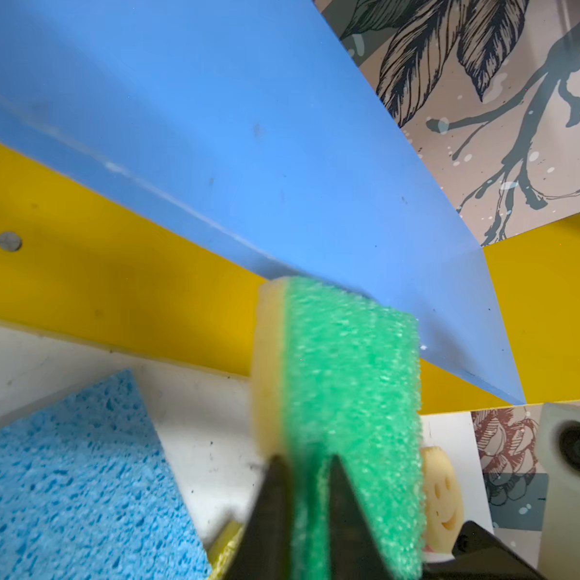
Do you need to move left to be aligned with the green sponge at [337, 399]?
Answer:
no
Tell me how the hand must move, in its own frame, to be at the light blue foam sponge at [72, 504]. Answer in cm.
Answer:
left 10.6 centimeters, then down 6.5 centimeters, then forward 3.2 centimeters
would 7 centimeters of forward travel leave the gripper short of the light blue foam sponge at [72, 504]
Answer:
no
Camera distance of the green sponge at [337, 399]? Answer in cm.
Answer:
roughly 10.2 centimeters
